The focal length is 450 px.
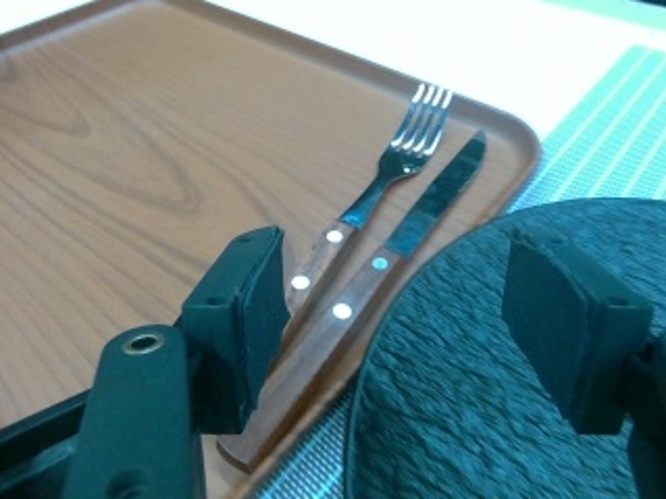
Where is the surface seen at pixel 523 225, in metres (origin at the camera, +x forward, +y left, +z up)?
(0.177, -0.077, 0.010)

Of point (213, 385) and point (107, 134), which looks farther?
point (107, 134)

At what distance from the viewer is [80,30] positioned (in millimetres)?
373

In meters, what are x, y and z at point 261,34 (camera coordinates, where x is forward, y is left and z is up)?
(0.335, 0.052, 0.159)

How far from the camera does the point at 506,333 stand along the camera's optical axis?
15.6 centimetres

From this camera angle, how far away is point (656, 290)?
161 millimetres

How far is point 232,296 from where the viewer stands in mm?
76

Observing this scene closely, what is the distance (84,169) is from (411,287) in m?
0.197

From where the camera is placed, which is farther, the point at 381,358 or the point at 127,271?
the point at 127,271

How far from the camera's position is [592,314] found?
0.071 metres

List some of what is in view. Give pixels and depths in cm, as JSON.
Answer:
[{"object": "knife", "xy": [419, 223], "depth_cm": 20.1}, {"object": "plate", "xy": [471, 373], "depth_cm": 14.7}]

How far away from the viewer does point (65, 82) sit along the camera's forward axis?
0.320 metres

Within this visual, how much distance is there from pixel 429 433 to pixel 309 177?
0.143m

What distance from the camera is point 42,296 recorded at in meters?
0.200

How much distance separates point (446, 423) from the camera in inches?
5.37

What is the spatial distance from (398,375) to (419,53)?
254mm

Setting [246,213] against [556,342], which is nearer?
[556,342]
